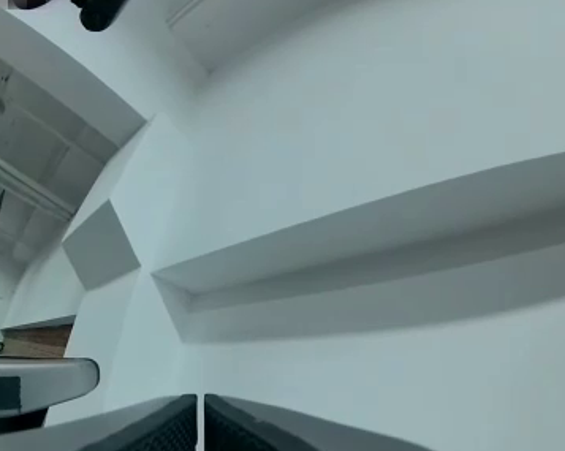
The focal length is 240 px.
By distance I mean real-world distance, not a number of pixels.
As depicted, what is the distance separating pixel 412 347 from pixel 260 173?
445 mm

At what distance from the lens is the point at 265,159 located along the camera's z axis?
0.571 metres

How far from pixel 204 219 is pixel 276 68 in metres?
0.742

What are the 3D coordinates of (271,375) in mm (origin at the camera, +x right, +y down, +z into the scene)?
(-6, 292, 418)

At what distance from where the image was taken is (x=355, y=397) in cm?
34.5

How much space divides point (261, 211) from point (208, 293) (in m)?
0.305

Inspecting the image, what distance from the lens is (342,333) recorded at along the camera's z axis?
424 millimetres

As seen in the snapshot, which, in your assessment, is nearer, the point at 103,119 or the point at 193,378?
the point at 193,378

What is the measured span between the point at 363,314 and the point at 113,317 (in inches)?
21.99

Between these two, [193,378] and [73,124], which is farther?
[73,124]

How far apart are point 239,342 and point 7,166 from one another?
111.90 inches

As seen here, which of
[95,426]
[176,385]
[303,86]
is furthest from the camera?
[303,86]

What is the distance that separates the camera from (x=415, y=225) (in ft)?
1.367

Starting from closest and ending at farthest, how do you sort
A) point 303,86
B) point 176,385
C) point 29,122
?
point 176,385
point 303,86
point 29,122

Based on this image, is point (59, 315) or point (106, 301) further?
point (59, 315)

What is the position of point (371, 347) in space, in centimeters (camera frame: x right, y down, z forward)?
(16.4, 19.9, 39.0)

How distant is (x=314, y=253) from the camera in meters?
0.483

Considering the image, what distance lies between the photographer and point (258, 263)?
50.3 centimetres

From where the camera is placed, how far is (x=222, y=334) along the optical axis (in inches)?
20.48

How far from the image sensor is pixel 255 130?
27.06 inches

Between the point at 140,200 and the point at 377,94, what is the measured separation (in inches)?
24.71

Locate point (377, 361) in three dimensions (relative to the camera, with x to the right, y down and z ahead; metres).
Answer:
(0.173, 0.215, 0.371)

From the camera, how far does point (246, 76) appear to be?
1.070m
